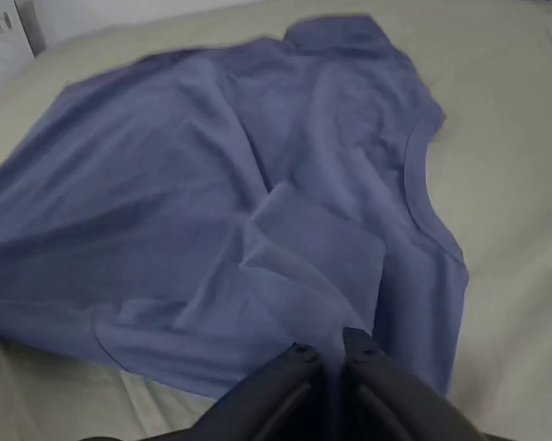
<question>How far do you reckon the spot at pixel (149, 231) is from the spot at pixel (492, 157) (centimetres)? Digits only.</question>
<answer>28.7</answer>
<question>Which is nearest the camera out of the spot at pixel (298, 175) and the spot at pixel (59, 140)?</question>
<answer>spot at pixel (298, 175)</answer>
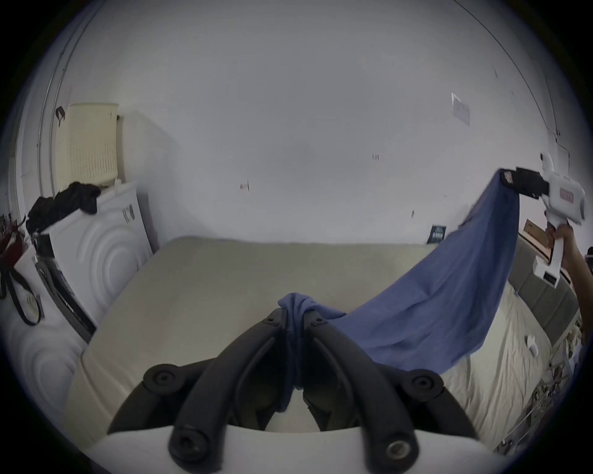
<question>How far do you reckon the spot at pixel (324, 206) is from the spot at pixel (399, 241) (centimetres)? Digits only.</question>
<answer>56.3</answer>
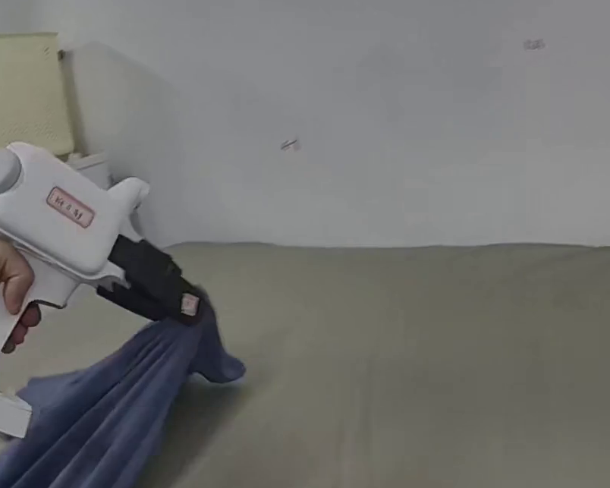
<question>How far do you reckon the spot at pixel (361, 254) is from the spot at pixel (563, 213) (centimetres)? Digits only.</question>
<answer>50.6</answer>
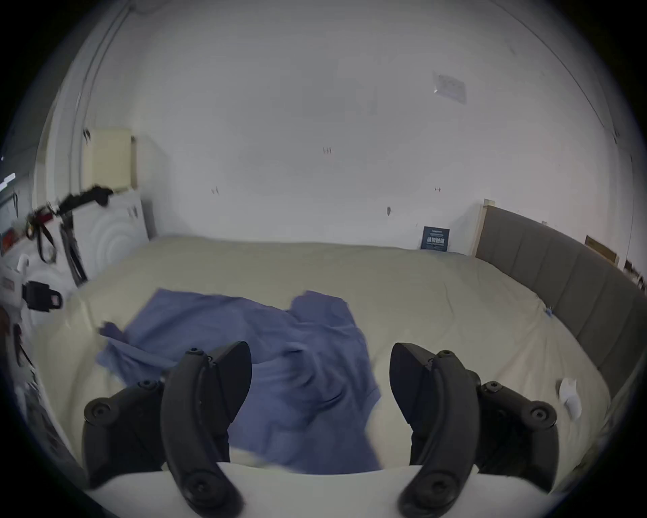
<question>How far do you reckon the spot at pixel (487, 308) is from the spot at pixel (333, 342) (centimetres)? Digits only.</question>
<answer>50.7</answer>
